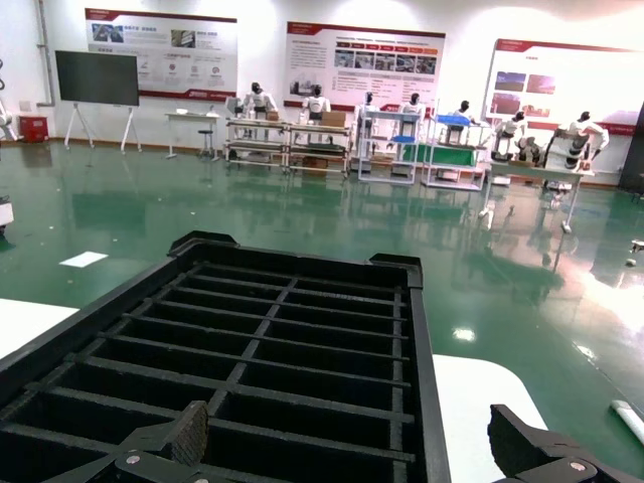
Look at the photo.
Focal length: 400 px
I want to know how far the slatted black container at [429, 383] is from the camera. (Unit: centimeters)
Somewhere near 32 cm.
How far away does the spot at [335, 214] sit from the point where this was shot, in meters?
It's about 4.06 m away.
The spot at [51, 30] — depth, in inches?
Somewhere near 250 in.
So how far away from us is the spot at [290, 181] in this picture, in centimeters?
Roughly 543 cm from the viewpoint.
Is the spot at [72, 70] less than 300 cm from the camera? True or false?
false
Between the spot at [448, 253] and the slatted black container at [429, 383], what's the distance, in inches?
It comes to 125 in.
